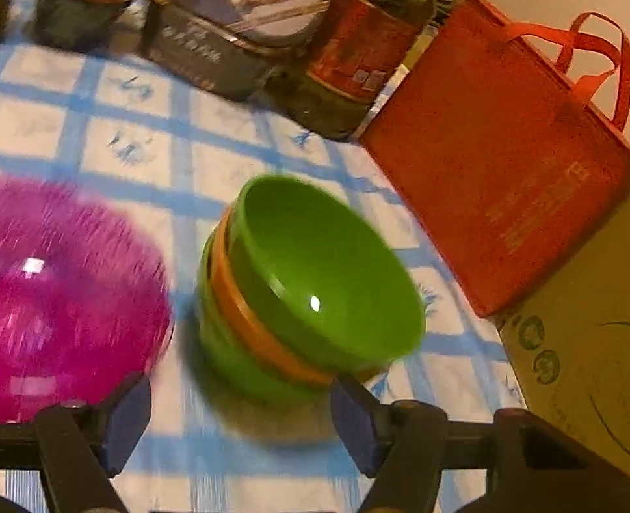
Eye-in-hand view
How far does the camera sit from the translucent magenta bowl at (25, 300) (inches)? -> 11.2 in.
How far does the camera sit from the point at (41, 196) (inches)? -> 12.0 in.
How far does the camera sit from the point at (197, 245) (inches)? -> 16.3 in.
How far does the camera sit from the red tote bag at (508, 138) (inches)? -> 21.7 in.
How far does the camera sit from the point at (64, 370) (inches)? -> 10.5 in.
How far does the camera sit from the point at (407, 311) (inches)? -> 13.5 in.
